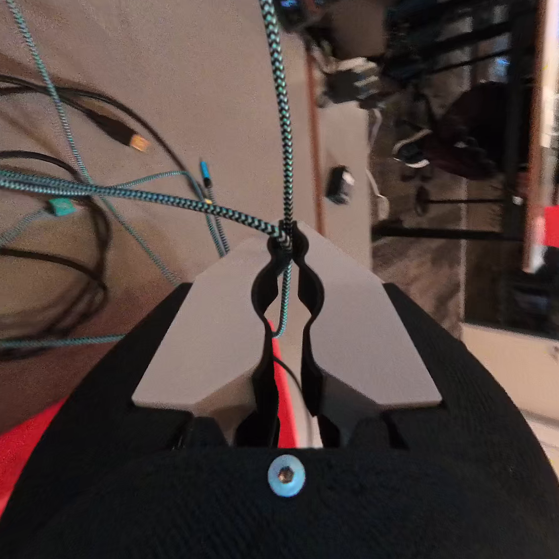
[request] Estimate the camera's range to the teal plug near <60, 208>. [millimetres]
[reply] 270
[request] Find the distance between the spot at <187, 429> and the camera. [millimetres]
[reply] 64
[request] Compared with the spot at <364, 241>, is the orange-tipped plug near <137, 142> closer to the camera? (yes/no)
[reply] yes
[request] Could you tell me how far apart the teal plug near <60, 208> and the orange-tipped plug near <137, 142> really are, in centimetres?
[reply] 9
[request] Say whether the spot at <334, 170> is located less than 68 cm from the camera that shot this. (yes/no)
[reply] yes
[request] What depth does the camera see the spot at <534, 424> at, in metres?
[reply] 3.59
